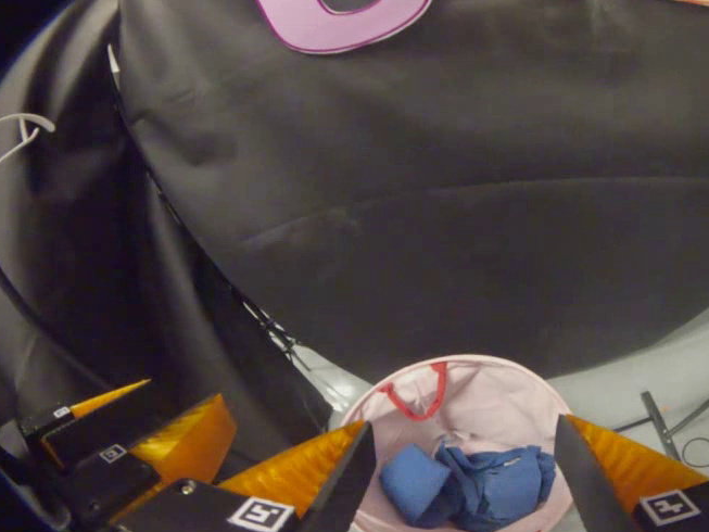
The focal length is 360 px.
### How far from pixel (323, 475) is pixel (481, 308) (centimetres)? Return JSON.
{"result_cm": 63.4}

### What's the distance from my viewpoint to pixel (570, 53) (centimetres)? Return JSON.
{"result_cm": 31.9}

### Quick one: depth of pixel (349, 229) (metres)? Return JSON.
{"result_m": 0.614}

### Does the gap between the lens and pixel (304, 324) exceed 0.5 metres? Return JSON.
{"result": true}

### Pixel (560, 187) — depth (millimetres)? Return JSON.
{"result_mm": 464}

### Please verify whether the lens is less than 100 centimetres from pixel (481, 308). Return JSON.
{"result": true}

